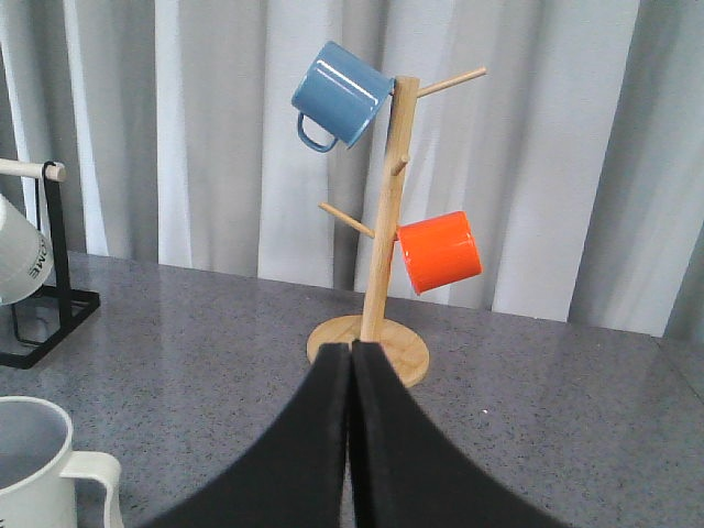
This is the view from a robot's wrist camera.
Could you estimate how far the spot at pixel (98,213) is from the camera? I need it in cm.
72.2 centimetres or so.

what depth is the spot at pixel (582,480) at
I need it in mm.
Looks like 451 millimetres.

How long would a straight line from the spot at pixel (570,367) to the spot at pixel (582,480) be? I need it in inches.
Best guess: 6.7 inches.

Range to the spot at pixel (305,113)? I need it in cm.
48.7 centimetres from the camera.

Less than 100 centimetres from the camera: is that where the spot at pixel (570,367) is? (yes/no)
Yes

